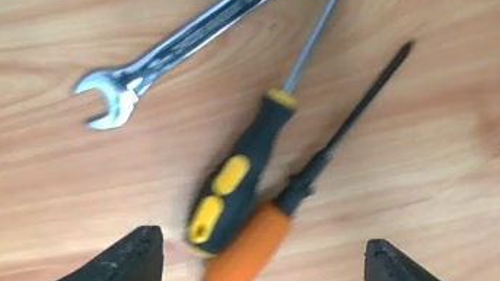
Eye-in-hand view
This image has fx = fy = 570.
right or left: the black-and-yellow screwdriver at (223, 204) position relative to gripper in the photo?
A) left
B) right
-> A
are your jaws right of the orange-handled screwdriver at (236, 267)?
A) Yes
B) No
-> A
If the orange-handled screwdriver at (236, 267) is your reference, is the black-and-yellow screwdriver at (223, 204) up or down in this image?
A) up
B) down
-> A
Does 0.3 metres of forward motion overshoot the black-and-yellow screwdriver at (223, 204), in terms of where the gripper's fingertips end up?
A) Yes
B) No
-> A
